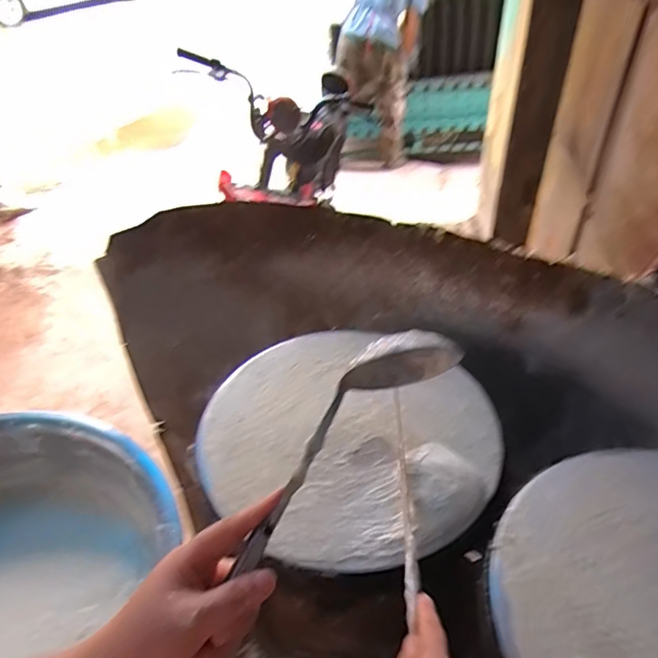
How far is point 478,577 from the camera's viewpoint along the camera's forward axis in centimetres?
52.1

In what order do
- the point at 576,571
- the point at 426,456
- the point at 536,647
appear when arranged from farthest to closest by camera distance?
the point at 426,456, the point at 576,571, the point at 536,647

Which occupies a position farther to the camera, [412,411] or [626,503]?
[412,411]

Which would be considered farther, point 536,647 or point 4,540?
point 4,540

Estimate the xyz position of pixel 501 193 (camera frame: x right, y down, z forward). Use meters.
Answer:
(0.761, -0.596, 2.262)

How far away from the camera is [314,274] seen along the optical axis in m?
0.968

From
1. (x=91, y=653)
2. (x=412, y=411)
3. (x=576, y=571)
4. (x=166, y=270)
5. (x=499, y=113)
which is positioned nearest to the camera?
(x=91, y=653)

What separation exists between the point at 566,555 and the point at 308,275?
0.631m

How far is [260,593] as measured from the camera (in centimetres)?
32.0

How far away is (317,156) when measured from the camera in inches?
85.99

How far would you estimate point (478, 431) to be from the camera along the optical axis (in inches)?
25.38

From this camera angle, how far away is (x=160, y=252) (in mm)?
941

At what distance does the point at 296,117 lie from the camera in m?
1.532

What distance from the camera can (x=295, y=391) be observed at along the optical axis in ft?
2.302

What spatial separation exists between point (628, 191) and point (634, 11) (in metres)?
0.432

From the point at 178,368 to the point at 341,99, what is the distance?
0.996 m

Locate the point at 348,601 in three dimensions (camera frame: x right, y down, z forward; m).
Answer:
(0.021, 0.296, 0.557)

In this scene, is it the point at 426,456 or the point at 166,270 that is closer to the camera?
the point at 426,456

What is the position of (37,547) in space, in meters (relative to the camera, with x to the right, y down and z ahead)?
(-0.459, 0.344, 0.806)

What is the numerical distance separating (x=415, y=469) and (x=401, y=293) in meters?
0.411

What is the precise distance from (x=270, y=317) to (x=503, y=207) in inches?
60.70

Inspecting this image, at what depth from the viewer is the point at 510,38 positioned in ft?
6.419

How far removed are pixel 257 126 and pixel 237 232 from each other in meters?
0.763
